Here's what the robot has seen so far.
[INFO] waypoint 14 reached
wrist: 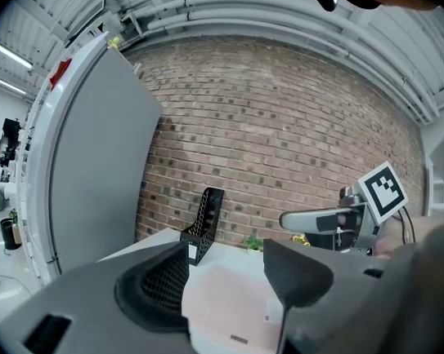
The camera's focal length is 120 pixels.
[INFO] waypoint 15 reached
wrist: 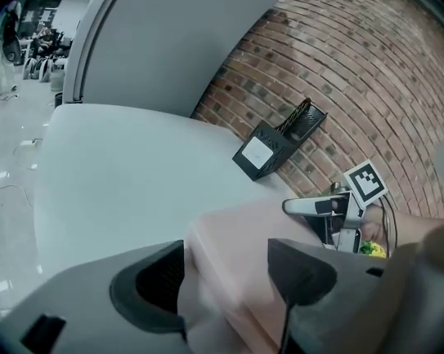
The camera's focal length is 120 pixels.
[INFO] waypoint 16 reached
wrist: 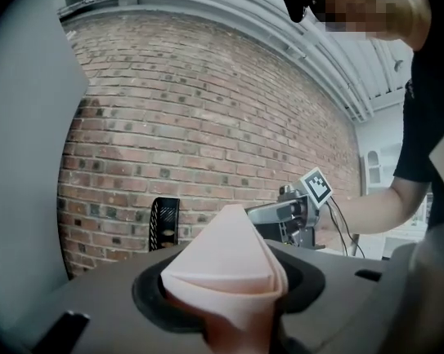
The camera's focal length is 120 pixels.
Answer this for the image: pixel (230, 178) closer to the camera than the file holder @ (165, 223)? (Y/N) N.
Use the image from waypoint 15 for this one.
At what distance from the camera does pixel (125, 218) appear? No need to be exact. ~10 cm.
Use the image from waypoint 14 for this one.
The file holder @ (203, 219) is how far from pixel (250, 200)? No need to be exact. ~28 cm.
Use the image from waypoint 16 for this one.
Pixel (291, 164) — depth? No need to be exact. ~72 cm.
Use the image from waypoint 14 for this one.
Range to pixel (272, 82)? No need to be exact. ~71 cm.
